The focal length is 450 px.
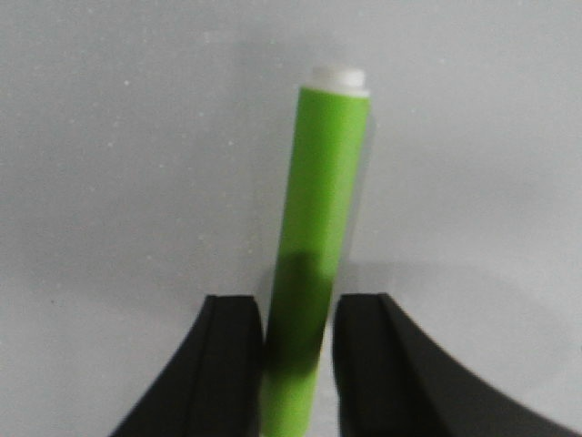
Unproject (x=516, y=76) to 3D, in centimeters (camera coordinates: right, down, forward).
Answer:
(5.2, -3.0, 10.4)

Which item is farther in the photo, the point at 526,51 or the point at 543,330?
the point at 543,330

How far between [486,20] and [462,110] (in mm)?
20

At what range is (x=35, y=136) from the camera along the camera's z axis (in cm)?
10.6

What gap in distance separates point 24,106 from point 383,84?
0.273 ft

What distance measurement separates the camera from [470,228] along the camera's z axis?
0.378ft

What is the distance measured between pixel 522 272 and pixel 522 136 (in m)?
0.036

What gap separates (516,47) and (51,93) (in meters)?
0.106

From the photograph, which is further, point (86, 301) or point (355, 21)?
point (86, 301)

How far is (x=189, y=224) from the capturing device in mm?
114

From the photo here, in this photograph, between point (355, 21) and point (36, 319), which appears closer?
point (355, 21)

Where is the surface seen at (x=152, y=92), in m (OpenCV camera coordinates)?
(-0.031, -0.027, 0.104)

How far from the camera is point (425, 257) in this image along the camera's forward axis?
0.117m

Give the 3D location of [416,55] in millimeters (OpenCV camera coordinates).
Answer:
(29, -34, 102)

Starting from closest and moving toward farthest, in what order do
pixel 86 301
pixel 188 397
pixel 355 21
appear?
pixel 188 397 → pixel 355 21 → pixel 86 301

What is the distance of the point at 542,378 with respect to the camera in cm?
13.0

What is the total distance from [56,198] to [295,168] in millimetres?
61

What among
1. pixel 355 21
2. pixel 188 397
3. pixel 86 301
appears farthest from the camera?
pixel 86 301

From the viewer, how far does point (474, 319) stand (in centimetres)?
12.3

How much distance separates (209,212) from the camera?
4.44 inches

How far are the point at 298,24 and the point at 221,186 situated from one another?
4.1 centimetres

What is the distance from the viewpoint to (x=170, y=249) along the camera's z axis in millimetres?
116

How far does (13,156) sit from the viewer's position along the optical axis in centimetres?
10.8
